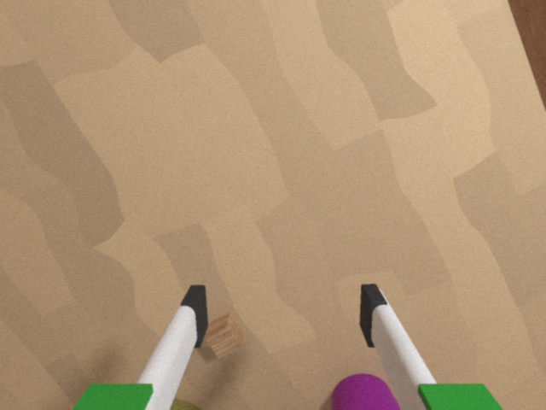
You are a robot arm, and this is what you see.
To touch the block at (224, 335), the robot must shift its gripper 4.9 cm to the left, 8.9 cm down and 10.5 cm forward.
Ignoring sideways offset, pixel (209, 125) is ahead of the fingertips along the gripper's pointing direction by 12.7 cm.
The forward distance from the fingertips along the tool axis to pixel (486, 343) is 12.8 cm.
